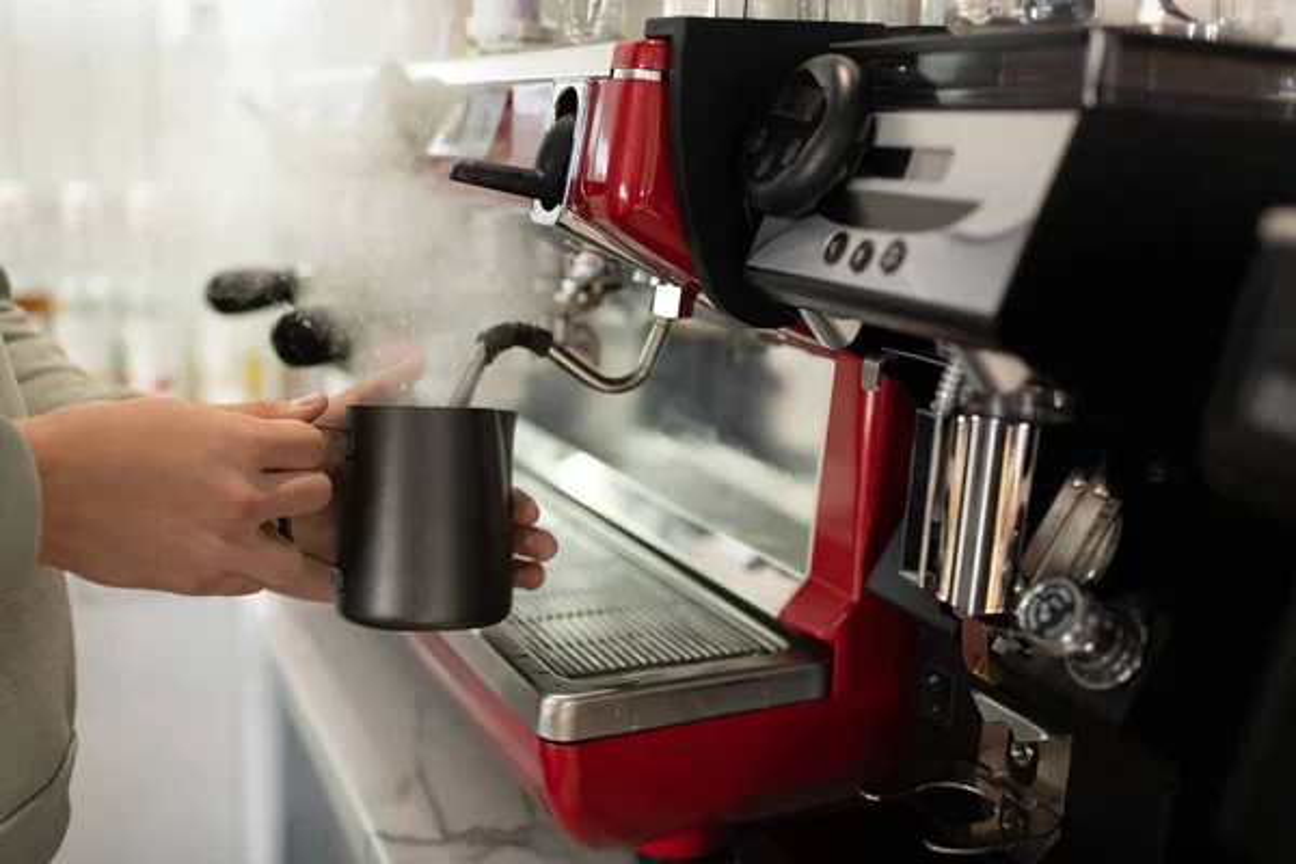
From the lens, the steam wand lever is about 1.004 metres away.
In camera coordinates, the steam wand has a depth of 1.115 metres.
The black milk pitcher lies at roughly 0.981 metres from the camera.
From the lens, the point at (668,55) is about 0.935 metres away.
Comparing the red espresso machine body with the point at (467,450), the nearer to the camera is the point at (467,450).
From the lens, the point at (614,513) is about 1.401 metres away.
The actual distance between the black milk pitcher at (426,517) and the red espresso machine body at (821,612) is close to 0.270 metres.
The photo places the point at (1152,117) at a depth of 0.789 metres.
